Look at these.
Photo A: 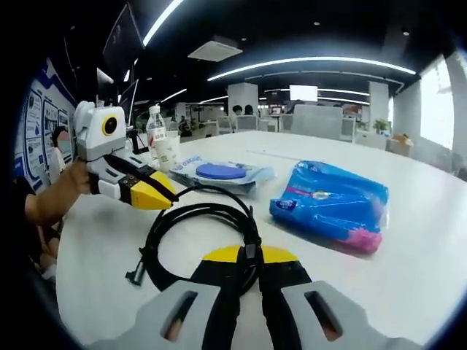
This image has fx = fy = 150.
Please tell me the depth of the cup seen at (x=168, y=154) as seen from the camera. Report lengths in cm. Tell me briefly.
Roughly 33.1 centimetres.

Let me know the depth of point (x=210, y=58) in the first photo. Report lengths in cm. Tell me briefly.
278.2 centimetres from the camera.

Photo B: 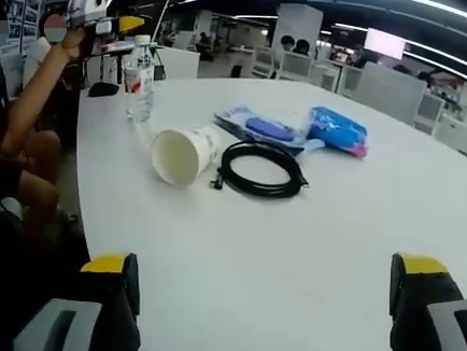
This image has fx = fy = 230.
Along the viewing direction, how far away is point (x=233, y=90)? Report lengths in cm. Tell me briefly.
The depth is 75.1 centimetres.

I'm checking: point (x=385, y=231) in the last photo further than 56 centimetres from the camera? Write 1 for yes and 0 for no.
0

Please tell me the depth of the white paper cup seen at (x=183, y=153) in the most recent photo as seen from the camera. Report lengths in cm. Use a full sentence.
The white paper cup seen at (x=183, y=153) in the most recent photo sits about 27.2 centimetres away.

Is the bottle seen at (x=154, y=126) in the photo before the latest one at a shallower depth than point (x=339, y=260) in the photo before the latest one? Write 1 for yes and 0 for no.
0

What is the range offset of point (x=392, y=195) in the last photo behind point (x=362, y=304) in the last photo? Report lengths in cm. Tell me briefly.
16.4 centimetres farther.

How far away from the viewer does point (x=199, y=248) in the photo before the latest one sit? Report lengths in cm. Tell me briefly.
14.0 centimetres from the camera.

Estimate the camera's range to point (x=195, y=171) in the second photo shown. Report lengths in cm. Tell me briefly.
Approximately 27.3 centimetres.

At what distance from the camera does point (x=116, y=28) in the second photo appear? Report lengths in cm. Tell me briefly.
Maybe 31.8 centimetres.

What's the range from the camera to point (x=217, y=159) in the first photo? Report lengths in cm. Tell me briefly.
It's roughly 44.5 centimetres from the lens.

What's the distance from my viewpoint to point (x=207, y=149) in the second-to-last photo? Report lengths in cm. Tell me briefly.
It's about 58.5 centimetres away.

